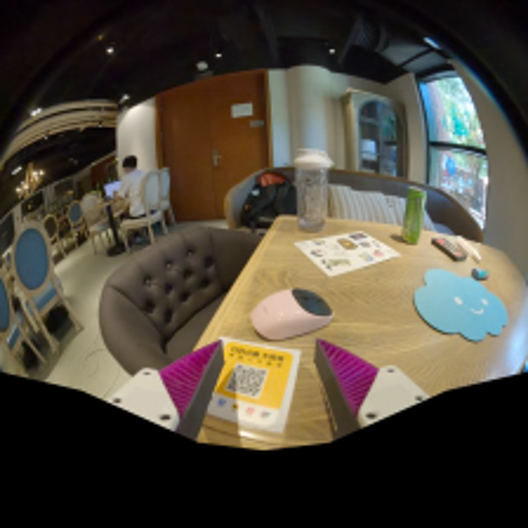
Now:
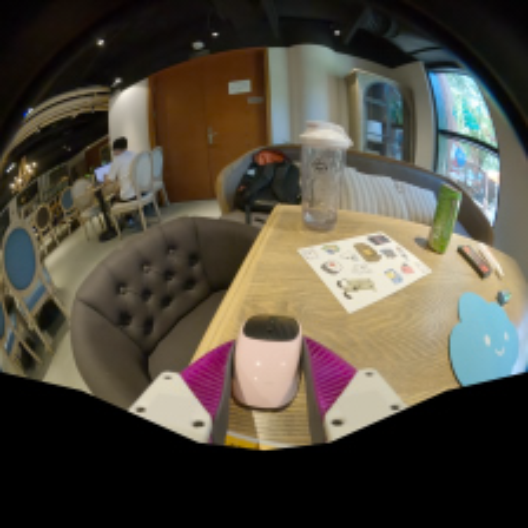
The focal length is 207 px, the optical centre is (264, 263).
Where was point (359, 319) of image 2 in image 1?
[337, 280]
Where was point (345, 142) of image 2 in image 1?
[326, 163]
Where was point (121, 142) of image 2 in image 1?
[131, 160]
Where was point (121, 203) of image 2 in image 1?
[130, 220]
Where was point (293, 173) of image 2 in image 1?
[292, 192]
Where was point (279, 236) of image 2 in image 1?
[280, 236]
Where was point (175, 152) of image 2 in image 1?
[181, 173]
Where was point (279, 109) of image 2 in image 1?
[279, 132]
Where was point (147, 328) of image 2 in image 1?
[167, 317]
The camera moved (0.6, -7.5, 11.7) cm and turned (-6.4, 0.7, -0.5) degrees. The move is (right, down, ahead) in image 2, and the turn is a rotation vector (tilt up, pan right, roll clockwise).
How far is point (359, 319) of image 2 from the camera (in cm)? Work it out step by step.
In image 1: (337, 280)
Lens distortion: too large to triangulate
Depth by eye ~ 22.3 cm
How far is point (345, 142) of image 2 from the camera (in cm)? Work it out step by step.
In image 1: (326, 163)
Lens distortion: too large to triangulate
Depth by eye ~ 29.7 cm
